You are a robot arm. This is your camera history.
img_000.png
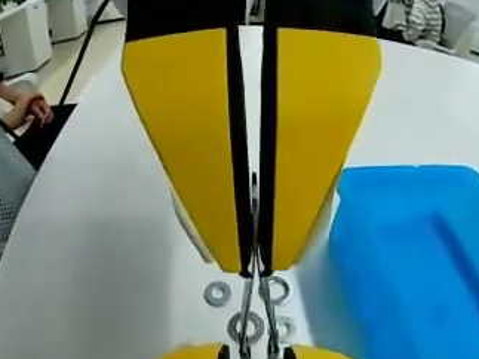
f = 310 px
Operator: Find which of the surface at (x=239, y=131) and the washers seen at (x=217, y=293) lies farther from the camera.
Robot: The washers seen at (x=217, y=293)
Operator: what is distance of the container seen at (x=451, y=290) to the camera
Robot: 6.5 inches
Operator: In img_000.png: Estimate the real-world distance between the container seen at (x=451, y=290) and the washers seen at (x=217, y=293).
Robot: 6.1 inches
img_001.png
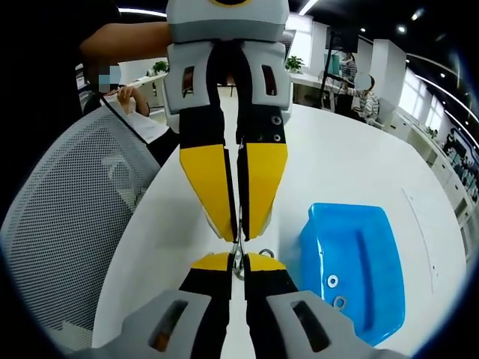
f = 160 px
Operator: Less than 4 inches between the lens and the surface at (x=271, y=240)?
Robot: No
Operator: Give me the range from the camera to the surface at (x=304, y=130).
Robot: 15.7 inches
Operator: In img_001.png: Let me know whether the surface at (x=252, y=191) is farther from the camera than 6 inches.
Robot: No
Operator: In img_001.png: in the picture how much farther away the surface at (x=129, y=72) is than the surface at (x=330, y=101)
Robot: 20.5 inches
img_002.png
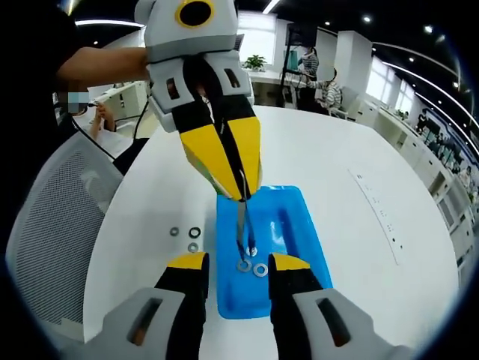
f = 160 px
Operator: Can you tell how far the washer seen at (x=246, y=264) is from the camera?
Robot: 7.5 inches
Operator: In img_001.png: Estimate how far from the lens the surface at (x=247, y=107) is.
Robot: 3.0 inches
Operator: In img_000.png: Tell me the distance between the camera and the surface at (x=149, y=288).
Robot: 6.7 inches
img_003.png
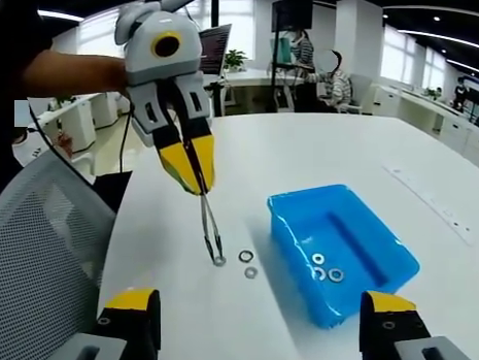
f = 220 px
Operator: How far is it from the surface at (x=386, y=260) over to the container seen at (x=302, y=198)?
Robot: 5.4 inches
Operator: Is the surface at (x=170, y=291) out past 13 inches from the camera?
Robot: No
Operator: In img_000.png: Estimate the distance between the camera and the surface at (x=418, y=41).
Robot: 65.9 inches
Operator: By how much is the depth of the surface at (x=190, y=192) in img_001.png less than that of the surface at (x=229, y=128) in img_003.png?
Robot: 16.8 inches
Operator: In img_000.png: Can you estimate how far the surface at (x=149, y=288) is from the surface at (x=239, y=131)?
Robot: 5.7 inches
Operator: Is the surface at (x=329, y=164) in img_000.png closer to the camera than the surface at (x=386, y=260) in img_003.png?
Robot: Yes
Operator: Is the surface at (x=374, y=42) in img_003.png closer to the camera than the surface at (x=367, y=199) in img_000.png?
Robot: No
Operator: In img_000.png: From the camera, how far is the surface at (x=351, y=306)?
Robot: 6.3 inches
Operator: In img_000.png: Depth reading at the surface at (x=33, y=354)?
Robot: 5.1 inches
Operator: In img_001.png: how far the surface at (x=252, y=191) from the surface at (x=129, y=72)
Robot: 164.3 inches
